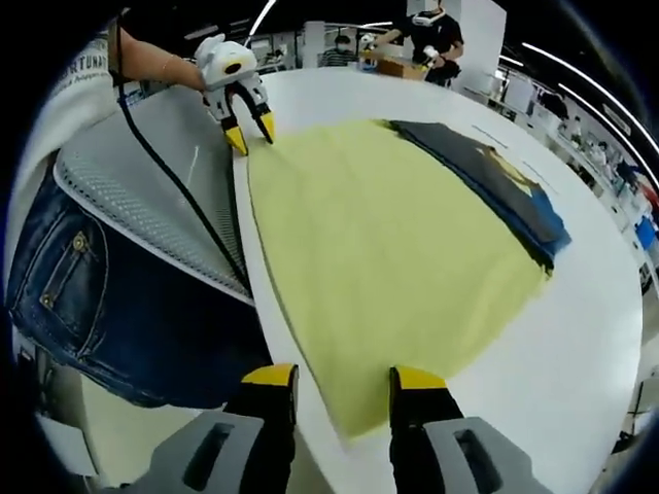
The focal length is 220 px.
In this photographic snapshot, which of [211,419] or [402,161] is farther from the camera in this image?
[402,161]

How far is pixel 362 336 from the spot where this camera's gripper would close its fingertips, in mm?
12

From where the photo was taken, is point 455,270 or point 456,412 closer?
point 456,412

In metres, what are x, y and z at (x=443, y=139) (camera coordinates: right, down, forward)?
(0.172, -0.209, 0.289)

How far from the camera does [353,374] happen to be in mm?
118

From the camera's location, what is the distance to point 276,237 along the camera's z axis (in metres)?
0.175

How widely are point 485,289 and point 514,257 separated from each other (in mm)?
63

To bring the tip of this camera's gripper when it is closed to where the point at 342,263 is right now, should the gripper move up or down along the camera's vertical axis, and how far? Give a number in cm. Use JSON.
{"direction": "up", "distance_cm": 5.6}

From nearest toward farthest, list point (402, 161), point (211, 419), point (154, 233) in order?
1. point (211, 419)
2. point (154, 233)
3. point (402, 161)

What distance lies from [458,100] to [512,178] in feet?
2.240

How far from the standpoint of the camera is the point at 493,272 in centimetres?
15.3

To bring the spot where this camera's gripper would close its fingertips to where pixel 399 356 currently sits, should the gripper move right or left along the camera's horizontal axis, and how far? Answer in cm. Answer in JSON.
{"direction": "right", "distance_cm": 2.5}

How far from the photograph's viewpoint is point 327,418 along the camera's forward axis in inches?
4.04

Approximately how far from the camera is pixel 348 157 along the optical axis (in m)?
0.243

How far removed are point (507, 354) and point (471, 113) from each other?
72.8 cm

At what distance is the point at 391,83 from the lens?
0.639 m

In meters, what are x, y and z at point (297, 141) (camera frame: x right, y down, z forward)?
(-0.061, -0.178, 0.273)

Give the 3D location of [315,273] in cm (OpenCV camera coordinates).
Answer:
(-1.7, 0.6, 15.6)

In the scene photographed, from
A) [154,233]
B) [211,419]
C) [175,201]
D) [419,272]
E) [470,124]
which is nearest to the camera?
[211,419]

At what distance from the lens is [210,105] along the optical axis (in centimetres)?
20.6

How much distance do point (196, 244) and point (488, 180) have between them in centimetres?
32.5

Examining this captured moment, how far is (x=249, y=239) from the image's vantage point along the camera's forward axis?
0.175 meters

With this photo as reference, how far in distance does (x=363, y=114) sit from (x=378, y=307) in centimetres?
38.4

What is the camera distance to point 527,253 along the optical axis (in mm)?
166

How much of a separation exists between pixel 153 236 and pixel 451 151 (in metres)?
0.357

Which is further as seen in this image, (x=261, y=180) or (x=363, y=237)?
(x=261, y=180)

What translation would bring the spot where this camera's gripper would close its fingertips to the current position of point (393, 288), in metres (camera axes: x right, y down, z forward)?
(0.027, -0.039, 0.021)
